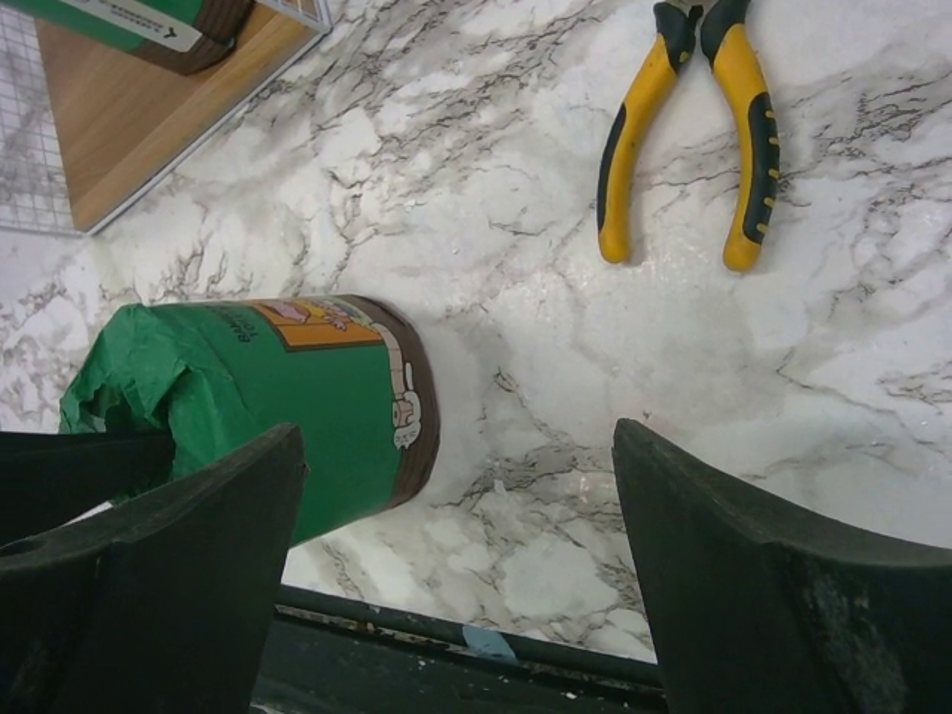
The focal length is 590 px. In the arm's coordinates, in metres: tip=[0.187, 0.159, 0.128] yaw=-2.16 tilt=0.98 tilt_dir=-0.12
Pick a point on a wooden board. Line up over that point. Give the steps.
Wooden board: at (127, 115)
Going straight down, the gripper lands at: (619, 397)
Gap right in the image ≈ -0.352 m
Gap up in the image ≈ 0.187 m
Image right, in the arm's axes = (cos(yaw), sin(yaw)) = (cos(-2.16), sin(-2.16)) = (-0.556, -0.831)
Image up, in the arm's axes = (-sin(yaw), cos(yaw)) = (0.831, -0.556)
Move = gap right * image right + gap up * image up = -0.352 * (-0.556, -0.831) + 0.187 * (0.831, -0.556) = (0.351, 0.189) m
Target = tip + move = (0.187, 0.159) + (0.351, 0.189) = (0.538, 0.348) m
Length of the move = sqrt(0.351^2 + 0.189^2) = 0.399 m
Lined up already (within 0.02 m)? 0.399 >= 0.02, so no
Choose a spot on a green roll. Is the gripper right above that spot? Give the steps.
Green roll: at (213, 372)
Going straight down, the gripper lands at: (619, 397)
Gap right in the image ≈ -0.102 m
Gap up in the image ≈ 0.015 m
Image right, in the arm's axes = (cos(yaw), sin(yaw)) = (cos(-2.16), sin(-2.16)) = (-0.556, -0.831)
Image up, in the arm's axes = (-sin(yaw), cos(yaw)) = (0.831, -0.556)
Move = gap right * image right + gap up * image up = -0.102 * (-0.556, -0.831) + 0.015 * (0.831, -0.556) = (0.069, 0.076) m
Target = tip + move = (0.187, 0.159) + (0.069, 0.076) = (0.256, 0.235) m
Length of the move = sqrt(0.069^2 + 0.076^2) = 0.103 m
Lined up (within 0.02 m)? 0.103 >= 0.02, so no
